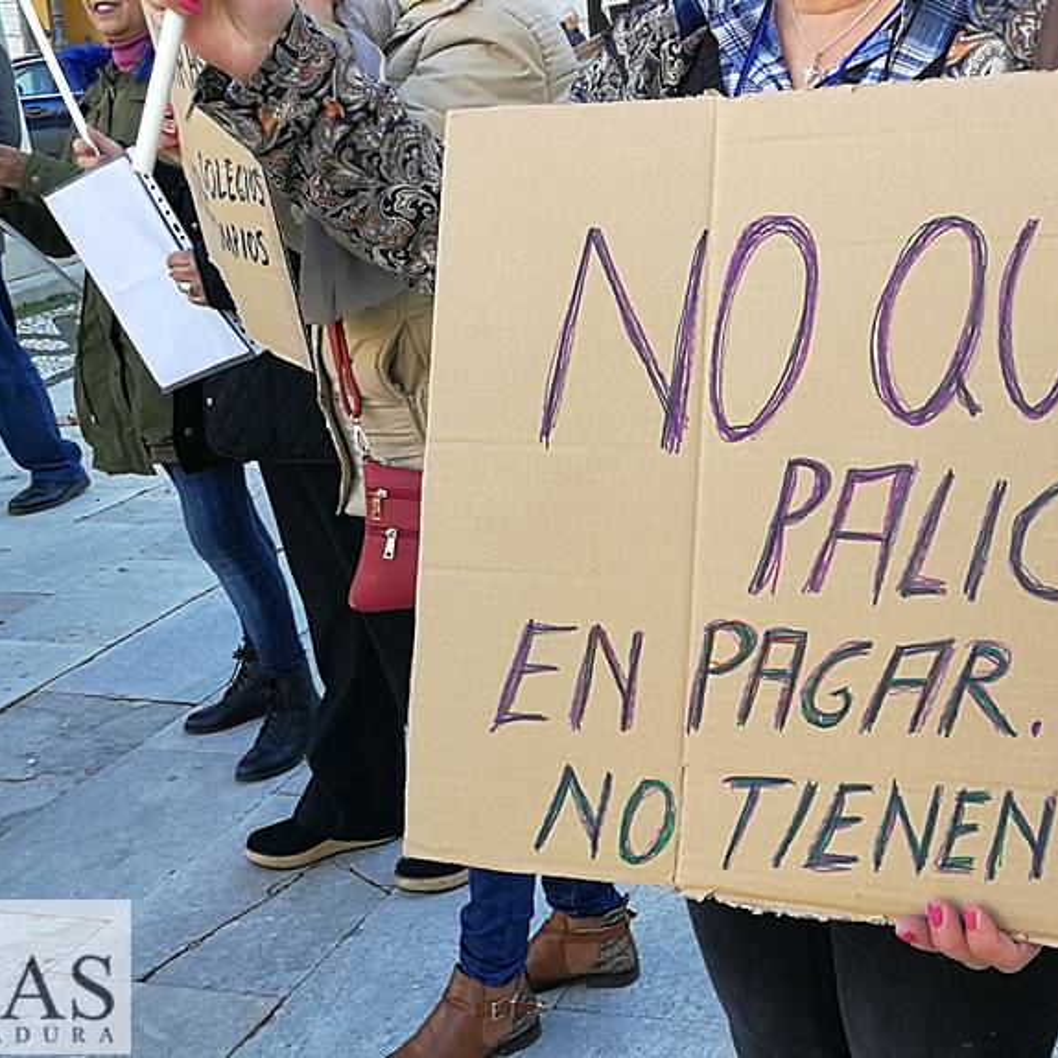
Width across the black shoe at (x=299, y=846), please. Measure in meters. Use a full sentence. The black shoe at (x=299, y=846) has a width of 0.07 metres.
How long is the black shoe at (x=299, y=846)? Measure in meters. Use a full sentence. In the real world, the longest dimension of the black shoe at (x=299, y=846) is about 0.25 metres.
